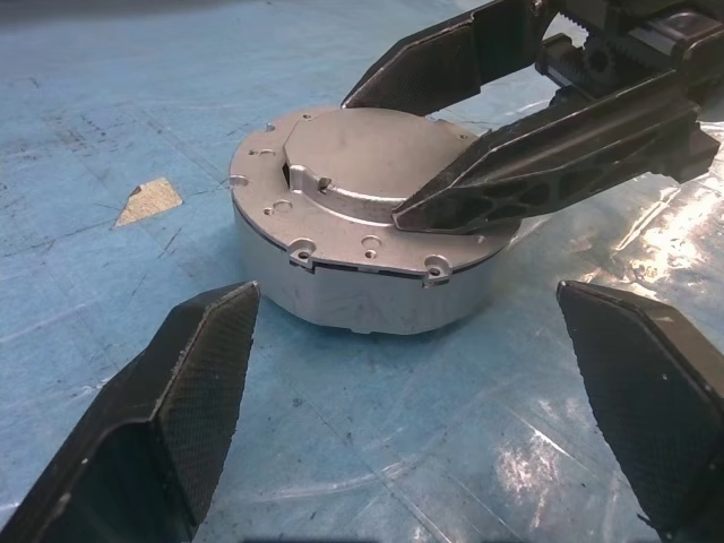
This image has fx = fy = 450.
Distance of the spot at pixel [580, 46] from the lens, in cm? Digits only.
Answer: 15.0
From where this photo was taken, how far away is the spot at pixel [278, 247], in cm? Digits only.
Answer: 11.7
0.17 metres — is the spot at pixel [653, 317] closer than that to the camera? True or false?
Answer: true
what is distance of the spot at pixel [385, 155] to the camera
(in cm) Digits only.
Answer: 13.5
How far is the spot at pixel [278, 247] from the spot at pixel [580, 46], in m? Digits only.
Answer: 0.123
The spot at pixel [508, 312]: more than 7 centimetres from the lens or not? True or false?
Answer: true
